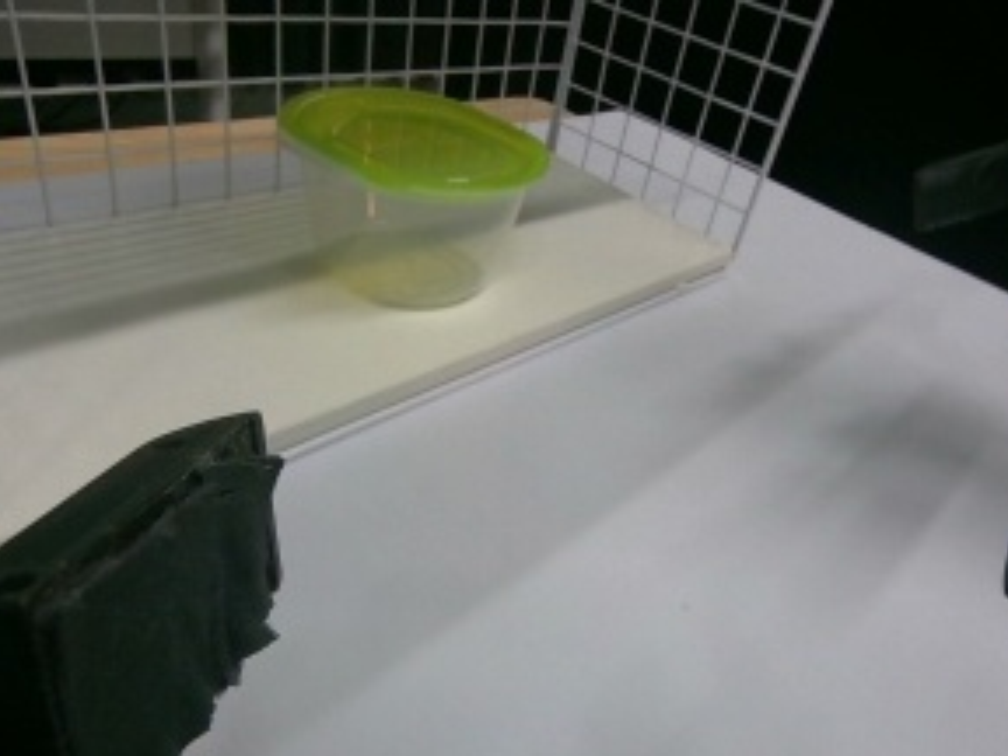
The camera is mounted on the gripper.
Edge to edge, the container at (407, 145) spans 88 mm.
